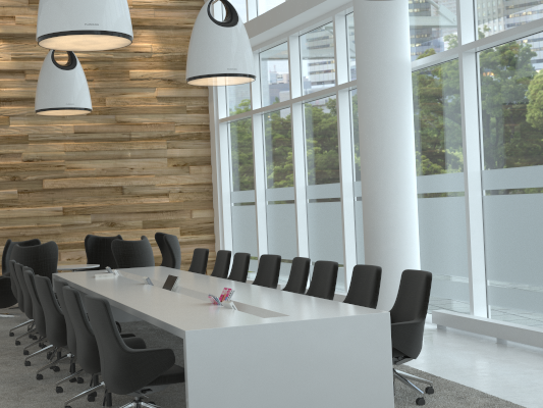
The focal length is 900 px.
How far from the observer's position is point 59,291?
24.7ft

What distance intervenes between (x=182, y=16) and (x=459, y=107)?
8369 mm

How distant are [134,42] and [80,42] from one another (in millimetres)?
9168

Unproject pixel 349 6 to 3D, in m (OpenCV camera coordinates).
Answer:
(1.09, -2.75, 12.64)

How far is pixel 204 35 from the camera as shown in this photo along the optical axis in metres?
10.9

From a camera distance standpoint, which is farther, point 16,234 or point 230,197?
point 230,197

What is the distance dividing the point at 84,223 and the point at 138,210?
1046mm

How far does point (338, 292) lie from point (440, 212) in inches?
105

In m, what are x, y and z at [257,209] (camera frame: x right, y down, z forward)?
(-0.26, 0.10, 15.98)

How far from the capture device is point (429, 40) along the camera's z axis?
11098 mm

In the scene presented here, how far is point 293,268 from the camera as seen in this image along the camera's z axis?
9418 mm

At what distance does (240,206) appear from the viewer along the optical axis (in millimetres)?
17021

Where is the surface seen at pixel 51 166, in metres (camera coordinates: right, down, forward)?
(-4.08, -0.69, 16.59)

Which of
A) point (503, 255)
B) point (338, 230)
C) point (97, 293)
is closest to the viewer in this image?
point (97, 293)

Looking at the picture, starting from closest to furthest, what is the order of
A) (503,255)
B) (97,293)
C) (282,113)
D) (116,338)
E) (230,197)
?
(116,338) < (97,293) < (503,255) < (282,113) < (230,197)

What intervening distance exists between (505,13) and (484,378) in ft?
13.3

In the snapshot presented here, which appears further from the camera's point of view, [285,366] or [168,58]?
[168,58]

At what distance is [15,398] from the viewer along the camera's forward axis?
7471 mm

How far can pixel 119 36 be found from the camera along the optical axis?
8008 millimetres

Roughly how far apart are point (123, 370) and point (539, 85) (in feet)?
17.7

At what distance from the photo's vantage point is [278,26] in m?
14.1

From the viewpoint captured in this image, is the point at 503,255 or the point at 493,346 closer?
the point at 493,346

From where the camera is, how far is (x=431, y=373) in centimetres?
782
